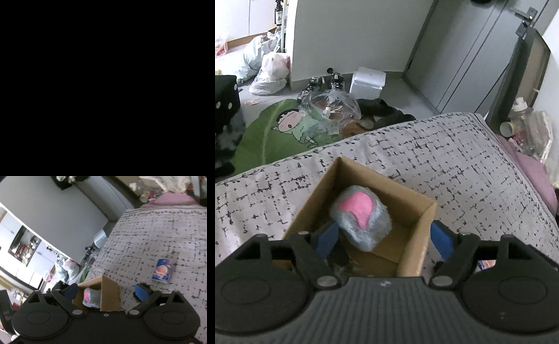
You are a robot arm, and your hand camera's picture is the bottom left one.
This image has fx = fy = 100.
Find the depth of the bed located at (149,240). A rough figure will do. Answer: Maybe 36 cm.
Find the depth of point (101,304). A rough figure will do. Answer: Maybe 24 cm.
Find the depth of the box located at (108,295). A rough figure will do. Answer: Maybe 27 cm.
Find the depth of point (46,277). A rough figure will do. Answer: Maybe 205 cm.
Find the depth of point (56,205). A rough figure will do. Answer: Maybe 103 cm.
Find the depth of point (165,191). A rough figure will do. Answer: Maybe 39 cm.
